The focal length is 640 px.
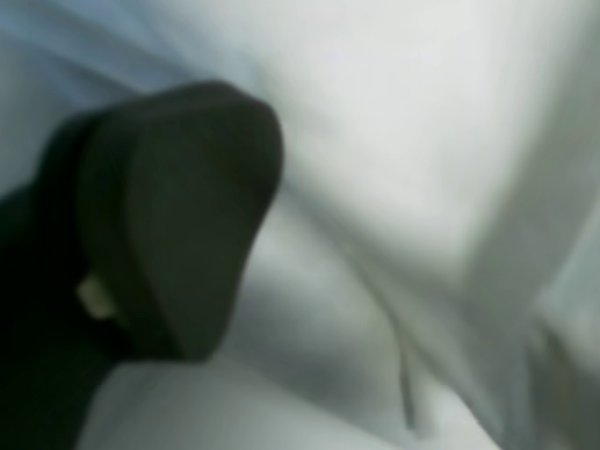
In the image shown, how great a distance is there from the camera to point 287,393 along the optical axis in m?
0.189

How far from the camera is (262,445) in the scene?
19.7cm

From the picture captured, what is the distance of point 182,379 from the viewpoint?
0.192 meters

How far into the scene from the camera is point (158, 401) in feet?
0.642
